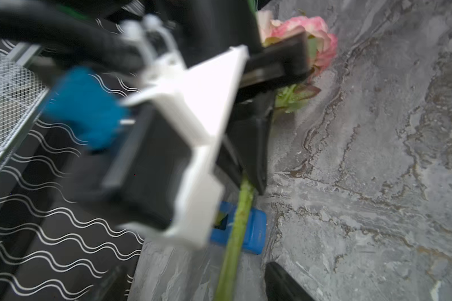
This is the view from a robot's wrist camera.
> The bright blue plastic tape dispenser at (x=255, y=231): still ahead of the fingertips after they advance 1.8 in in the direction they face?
Yes.
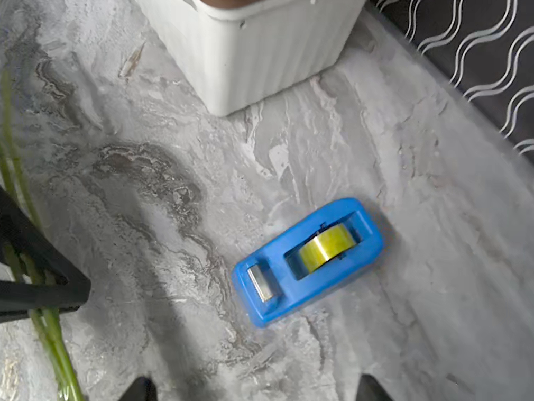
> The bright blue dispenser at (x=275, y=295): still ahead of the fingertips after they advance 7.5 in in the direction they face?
No.
